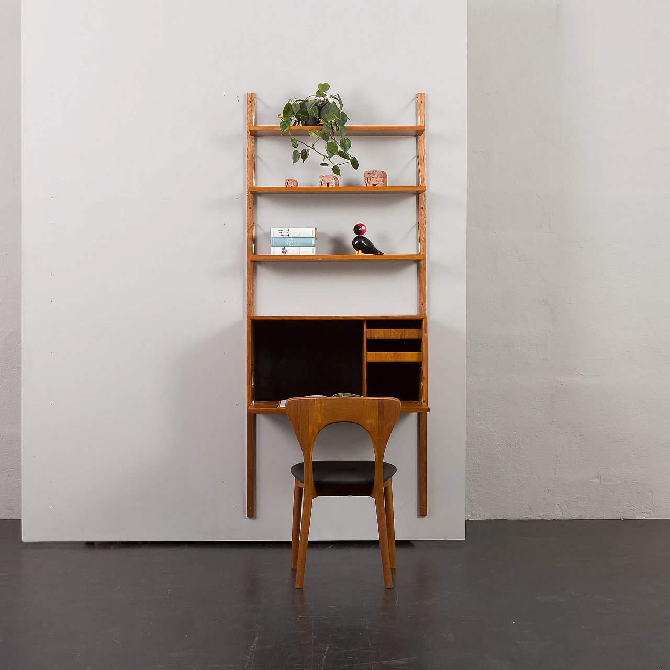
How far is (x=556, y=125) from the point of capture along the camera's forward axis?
3.87 meters

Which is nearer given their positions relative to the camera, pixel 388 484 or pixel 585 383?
pixel 388 484

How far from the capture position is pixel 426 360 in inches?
127

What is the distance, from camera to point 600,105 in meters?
3.86

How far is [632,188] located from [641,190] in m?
0.06

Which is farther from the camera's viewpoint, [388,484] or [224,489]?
[224,489]

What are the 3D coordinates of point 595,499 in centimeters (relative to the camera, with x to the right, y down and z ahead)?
(166, 105, 388)

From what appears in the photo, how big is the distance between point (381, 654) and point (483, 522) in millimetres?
1827

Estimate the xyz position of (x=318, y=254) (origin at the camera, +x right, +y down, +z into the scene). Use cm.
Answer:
(-9, -45, 339)

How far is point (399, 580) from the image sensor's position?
112 inches

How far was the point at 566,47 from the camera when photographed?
152 inches

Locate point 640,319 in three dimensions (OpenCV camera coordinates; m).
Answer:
(1.95, -0.10, 3.88)

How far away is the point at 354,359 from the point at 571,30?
254cm

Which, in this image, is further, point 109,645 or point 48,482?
point 48,482

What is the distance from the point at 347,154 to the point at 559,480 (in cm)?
242

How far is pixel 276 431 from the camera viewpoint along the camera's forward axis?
3.43 meters

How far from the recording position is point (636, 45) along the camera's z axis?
152 inches

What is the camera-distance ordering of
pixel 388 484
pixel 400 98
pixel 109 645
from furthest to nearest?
pixel 400 98 > pixel 388 484 > pixel 109 645

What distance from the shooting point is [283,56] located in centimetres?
339

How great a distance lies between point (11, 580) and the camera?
2.86 metres

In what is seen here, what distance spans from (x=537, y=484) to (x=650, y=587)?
3.74 feet

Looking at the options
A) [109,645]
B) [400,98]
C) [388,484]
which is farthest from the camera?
[400,98]

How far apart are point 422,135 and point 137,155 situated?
5.20 feet
